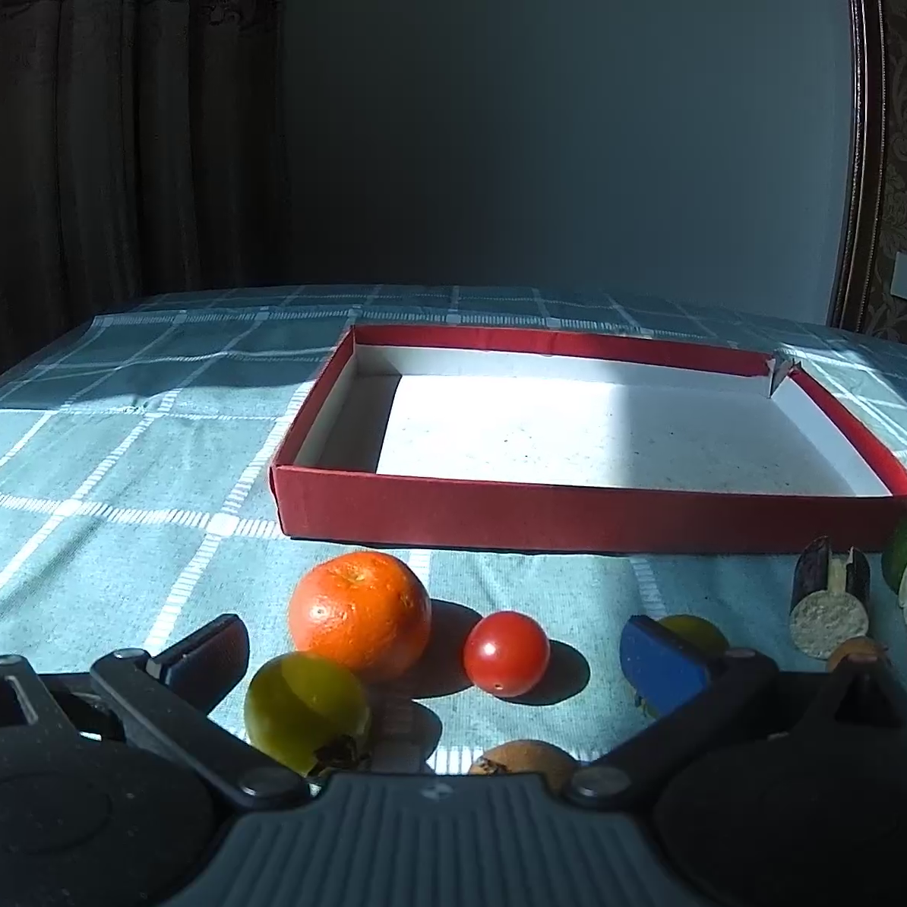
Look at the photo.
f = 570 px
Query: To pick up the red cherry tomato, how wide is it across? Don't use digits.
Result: Three centimetres.
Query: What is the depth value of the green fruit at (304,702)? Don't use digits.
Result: Thirteen centimetres.
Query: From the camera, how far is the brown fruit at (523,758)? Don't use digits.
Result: Twelve centimetres.
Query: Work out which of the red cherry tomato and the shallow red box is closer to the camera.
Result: The red cherry tomato.
